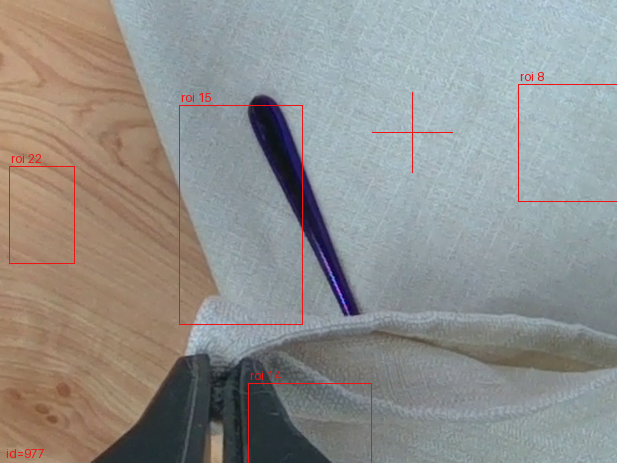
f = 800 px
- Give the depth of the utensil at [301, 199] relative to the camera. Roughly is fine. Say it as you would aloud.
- Twenty-eight centimetres
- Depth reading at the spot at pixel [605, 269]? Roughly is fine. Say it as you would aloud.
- Twenty-eight centimetres
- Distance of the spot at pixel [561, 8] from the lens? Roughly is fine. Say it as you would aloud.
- Twenty-nine centimetres
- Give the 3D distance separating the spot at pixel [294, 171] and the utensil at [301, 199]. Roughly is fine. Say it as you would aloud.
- One centimetre
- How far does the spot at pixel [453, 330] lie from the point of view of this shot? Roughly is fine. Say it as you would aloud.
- Twenty-seven centimetres
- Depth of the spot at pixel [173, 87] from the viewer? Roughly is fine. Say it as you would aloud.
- Twenty-nine centimetres
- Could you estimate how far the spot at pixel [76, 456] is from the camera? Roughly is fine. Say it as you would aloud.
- Twenty-eight centimetres
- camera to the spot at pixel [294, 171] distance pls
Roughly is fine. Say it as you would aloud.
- Twenty-eight centimetres
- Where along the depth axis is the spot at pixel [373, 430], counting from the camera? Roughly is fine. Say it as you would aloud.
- Twenty-seven centimetres
